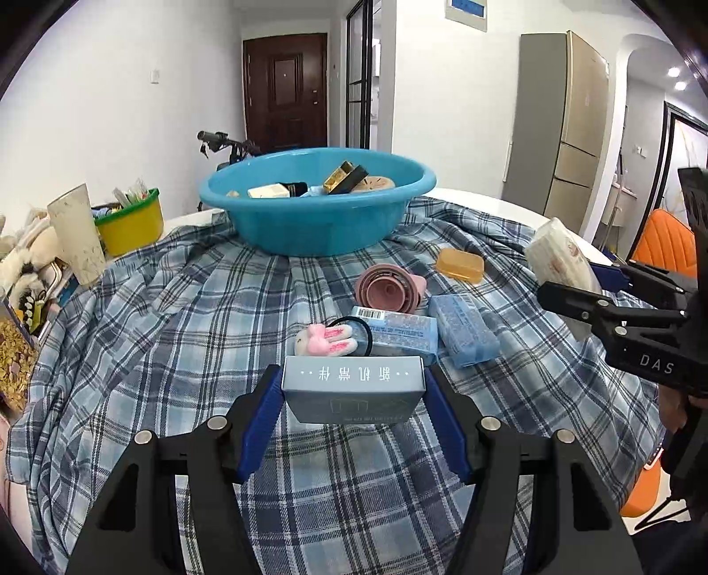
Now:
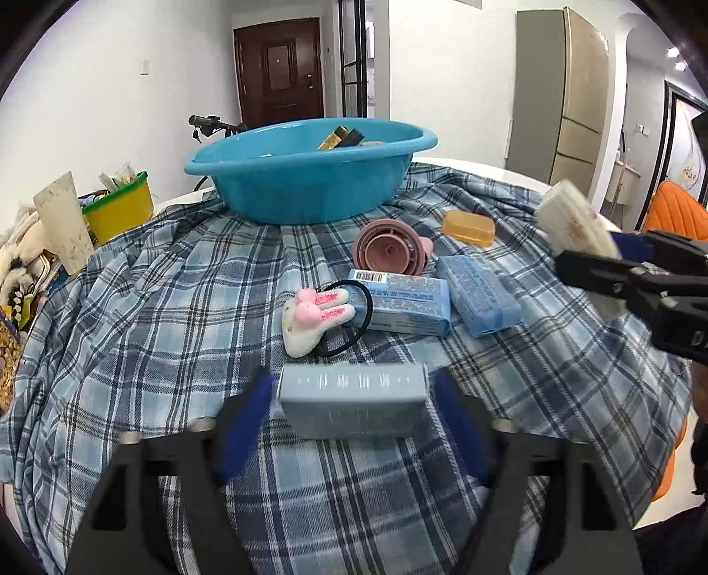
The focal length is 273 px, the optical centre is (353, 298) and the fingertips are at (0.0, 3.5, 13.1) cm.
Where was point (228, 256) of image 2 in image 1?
[242, 285]
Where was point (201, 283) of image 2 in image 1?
[218, 309]
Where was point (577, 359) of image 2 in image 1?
[549, 387]
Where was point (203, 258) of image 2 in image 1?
[218, 285]
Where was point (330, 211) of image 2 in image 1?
[334, 246]
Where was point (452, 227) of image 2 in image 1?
[445, 265]
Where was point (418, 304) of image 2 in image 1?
[410, 340]
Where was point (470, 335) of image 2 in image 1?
[454, 366]
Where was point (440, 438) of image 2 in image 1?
[423, 451]
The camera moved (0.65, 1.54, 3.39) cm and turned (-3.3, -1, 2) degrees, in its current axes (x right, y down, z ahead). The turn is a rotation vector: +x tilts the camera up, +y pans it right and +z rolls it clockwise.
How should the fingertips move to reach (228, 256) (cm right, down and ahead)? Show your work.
Match in image 1: (242, 285)
Lens distortion: too large to triangulate
Depth ≈ 25.4 cm
Right of the camera ≈ -12.7 cm
Down from the camera ≈ -4.3 cm
Offset = (right, down, depth) − fingertips = (-12.7, -4.3, 25.4) − (0.0, 3.5, 13.1) = (-12.7, -7.8, 12.3) cm
Between the fingers? no
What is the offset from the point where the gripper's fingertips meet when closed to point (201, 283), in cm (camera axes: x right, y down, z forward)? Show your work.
Match in image 1: (218, 309)
Lens distortion: too large to triangulate
Depth ≈ 22.0 cm
Right of the camera ≈ -13.9 cm
Down from the camera ≈ -1.4 cm
Offset = (right, down, depth) − fingertips = (-13.9, -1.4, 22.0) − (0.0, 3.5, 13.1) = (-13.9, -4.9, 8.9) cm
Between the fingers? no
